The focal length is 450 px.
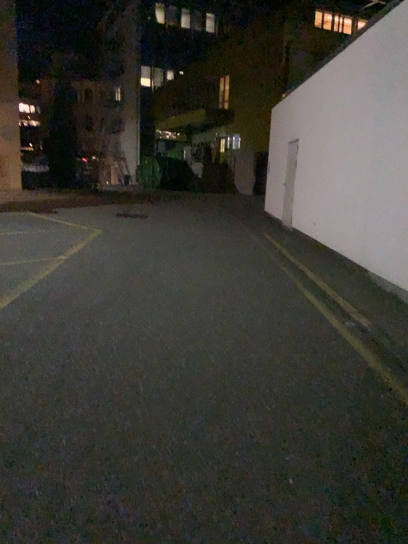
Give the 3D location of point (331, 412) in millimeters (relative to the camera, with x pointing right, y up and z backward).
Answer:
(798, -909, -2797)

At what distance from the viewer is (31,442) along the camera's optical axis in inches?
91.0

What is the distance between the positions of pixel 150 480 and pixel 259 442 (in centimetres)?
65

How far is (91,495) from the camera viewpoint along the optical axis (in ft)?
6.45

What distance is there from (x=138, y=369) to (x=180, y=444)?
3.02 ft

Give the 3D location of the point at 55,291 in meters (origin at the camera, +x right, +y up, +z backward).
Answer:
(-1.62, -0.27, -4.92)

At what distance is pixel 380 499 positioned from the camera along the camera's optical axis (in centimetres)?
205

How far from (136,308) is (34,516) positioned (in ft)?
9.28

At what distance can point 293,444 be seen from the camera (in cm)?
243

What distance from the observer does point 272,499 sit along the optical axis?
79.4 inches

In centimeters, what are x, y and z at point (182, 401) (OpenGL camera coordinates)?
(-13, -84, -280)

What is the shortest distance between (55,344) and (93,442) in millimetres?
1383

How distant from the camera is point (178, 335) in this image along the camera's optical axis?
12.8 ft

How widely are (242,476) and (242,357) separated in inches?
56.0

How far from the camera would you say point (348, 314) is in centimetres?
469

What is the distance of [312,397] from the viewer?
2969 mm

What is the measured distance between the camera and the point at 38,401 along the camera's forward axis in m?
2.70

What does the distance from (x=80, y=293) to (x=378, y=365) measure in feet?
10.1
